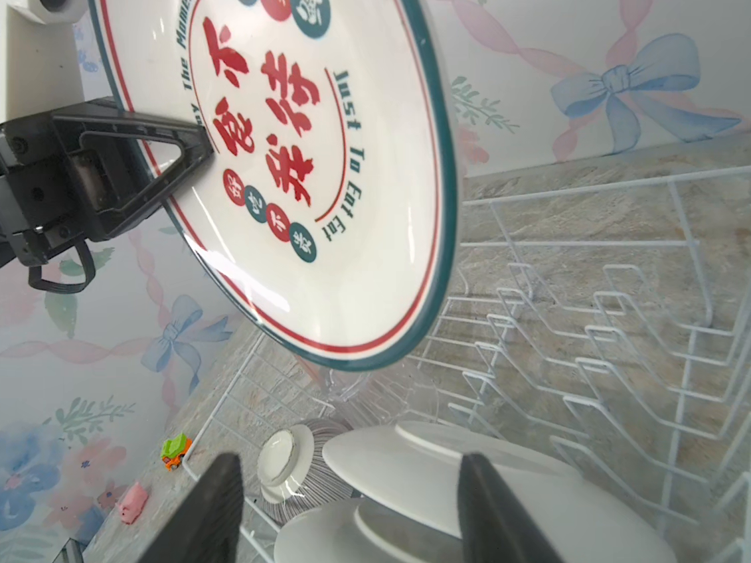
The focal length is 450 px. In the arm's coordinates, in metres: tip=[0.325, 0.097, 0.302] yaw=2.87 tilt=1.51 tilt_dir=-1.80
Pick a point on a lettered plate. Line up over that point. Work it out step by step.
Lettered plate: at (257, 5)
Where the gripper would land: below the picture
Gap right in the picture ~ 0.018 m
Gap up in the picture ~ 0.117 m
Picture right, in the arm's axes = (cos(yaw), sin(yaw)) = (cos(2.87), sin(2.87)) = (-0.963, 0.268)
Picture up, in the arm's axes = (-sin(yaw), cos(yaw)) = (-0.268, -0.963)
Move = gap right * picture right + gap up * picture up = 0.018 * (-0.963, 0.268) + 0.117 * (-0.268, -0.963) = (-0.049, -0.108) m
Target = tip + move = (0.325, 0.097) + (-0.049, -0.108) = (0.276, -0.011) m
Length of the move = sqrt((-0.049)**2 + (-0.108)**2) = 0.119 m
Lined up before moving (within 0.02 m)? 0.119 >= 0.02, so no
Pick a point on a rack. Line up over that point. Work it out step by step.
Rack: at (597, 348)
Where the gripper would land: below the picture
Gap right in the picture ~ 0.060 m
Gap up in the picture ~ 0.213 m
Picture right, in the arm's axes = (cos(yaw), sin(yaw)) = (cos(2.87), sin(2.87)) = (-0.963, 0.268)
Picture up, in the arm's axes = (-sin(yaw), cos(yaw)) = (-0.268, -0.963)
Move = gap right * picture right + gap up * picture up = 0.060 * (-0.963, 0.268) + 0.213 * (-0.268, -0.963) = (-0.115, -0.189) m
Target = tip + move = (0.325, 0.097) + (-0.115, -0.189) = (0.210, -0.092) m
Length of the move = sqrt((-0.115)**2 + (-0.189)**2) = 0.221 m
Lined up before moving (within 0.02 m)? 0.221 >= 0.02, so no
